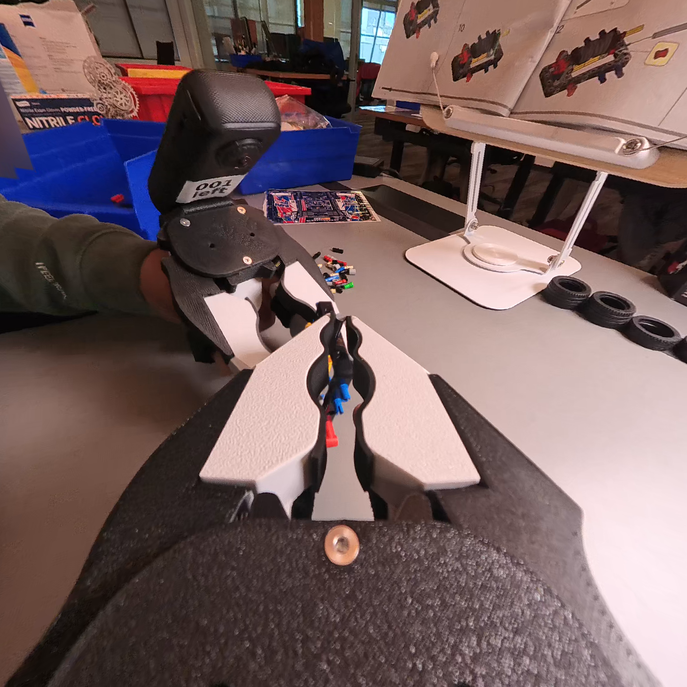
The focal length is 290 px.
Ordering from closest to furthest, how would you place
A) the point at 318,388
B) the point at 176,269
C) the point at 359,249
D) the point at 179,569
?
the point at 179,569 < the point at 318,388 < the point at 176,269 < the point at 359,249

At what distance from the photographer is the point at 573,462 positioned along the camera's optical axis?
20.9 cm

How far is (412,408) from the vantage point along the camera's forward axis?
81mm

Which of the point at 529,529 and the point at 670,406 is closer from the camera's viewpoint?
the point at 529,529

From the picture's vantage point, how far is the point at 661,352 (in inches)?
11.73

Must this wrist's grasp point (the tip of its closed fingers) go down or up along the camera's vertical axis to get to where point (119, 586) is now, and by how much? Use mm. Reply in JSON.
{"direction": "down", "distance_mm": 55}

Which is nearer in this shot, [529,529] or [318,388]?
[529,529]

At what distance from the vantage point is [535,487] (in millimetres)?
62

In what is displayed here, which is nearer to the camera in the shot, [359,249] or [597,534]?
[597,534]

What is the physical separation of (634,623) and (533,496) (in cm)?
17.9

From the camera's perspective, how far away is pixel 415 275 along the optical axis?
1.266 ft

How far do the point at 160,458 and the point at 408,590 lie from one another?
0.06 meters

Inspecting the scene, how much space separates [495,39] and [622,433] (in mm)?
400

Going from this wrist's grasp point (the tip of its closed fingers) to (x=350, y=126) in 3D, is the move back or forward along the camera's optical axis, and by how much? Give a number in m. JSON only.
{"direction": "forward", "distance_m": 0.469}

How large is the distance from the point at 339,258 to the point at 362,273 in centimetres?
4.7

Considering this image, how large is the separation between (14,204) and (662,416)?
0.56 metres

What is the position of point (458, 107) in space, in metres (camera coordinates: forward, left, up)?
(0.327, -0.130, 0.267)

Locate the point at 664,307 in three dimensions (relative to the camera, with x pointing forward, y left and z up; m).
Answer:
(0.359, -0.400, 0.045)

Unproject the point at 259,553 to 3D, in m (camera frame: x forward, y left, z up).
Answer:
(0.048, 0.014, -0.035)

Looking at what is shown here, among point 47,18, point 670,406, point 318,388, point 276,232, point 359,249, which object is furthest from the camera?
point 47,18

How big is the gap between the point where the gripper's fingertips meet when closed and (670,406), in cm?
30.6

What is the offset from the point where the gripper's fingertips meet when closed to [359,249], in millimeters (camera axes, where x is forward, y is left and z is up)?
(279, -24, 127)

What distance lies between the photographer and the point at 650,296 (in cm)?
37.6

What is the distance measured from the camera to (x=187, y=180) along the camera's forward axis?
0.503 ft

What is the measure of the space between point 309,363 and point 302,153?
61.5cm

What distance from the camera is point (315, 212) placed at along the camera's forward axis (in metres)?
0.53

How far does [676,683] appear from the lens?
134 millimetres
